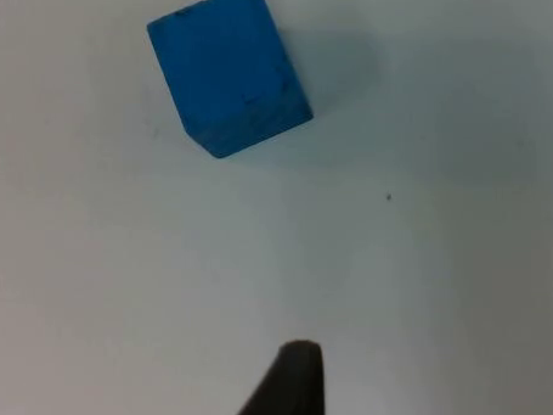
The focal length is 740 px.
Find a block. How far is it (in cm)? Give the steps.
Location: (230, 68)
Edge pixels: (199, 2), (258, 142)
Apparent size = sqrt((258 - 199)^2 + (142 - 2)^2) = 152 px
Physical size ≈ 6.6 cm
Depth = focal length * physical size / apparent size = 740 * 6.6 / 152 = 32.1 cm
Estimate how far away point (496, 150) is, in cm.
33.1
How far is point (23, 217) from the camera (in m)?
0.343
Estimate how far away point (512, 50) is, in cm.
34.0
